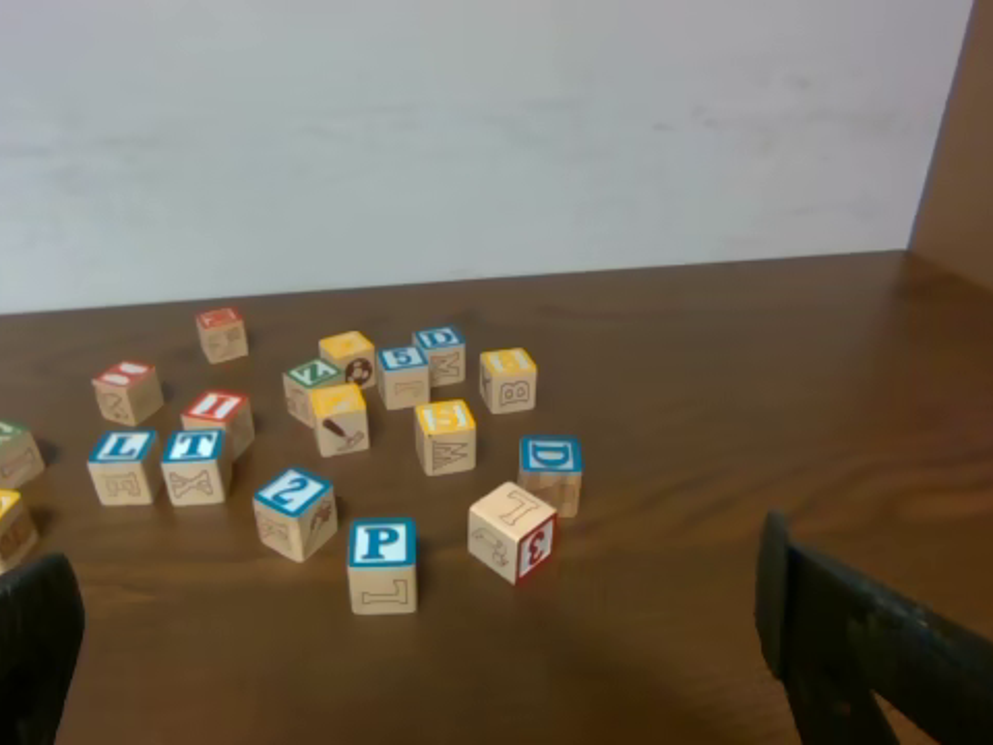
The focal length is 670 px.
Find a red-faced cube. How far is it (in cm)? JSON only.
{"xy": [514, 518], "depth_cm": 30.9}
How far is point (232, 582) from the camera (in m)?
0.32
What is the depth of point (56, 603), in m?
0.09
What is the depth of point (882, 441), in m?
0.40
